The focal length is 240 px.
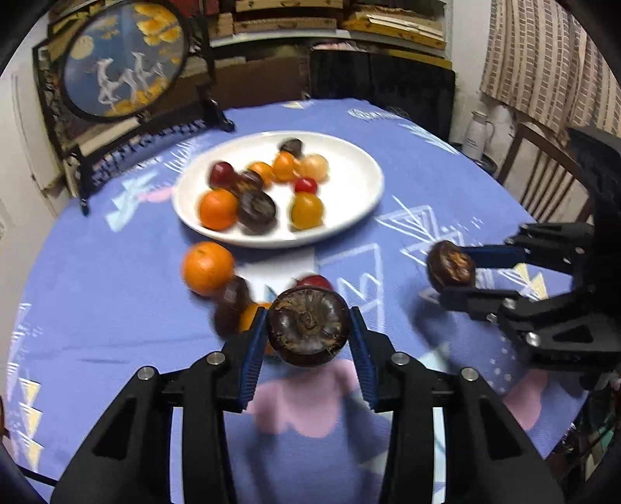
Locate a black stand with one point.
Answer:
(124, 58)

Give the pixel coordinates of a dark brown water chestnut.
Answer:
(308, 323)

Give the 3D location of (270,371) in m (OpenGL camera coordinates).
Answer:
(-0.026, -0.083, -0.155)

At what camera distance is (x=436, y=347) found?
158 mm

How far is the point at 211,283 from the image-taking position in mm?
179

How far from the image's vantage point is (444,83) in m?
1.007

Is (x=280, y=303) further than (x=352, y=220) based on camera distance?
No

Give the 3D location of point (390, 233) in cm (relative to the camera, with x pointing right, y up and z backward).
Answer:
(8.9, 2.2, -24.3)

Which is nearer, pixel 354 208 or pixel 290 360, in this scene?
pixel 290 360

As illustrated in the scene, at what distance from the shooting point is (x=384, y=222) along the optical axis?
0.839 feet

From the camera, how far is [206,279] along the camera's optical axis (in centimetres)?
17.7

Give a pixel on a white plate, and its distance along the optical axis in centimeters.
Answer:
(349,163), 31.8 centimeters

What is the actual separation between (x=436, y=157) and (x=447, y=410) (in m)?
0.425

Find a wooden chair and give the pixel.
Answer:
(543, 175)

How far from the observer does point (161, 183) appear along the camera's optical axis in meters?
0.339

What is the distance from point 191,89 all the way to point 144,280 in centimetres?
118.2

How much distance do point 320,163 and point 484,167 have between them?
1.283m

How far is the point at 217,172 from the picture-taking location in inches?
10.45

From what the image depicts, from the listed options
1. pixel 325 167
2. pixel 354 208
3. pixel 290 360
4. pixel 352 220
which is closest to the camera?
pixel 290 360

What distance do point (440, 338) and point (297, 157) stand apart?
11.85 inches

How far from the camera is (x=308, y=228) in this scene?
0.222 metres
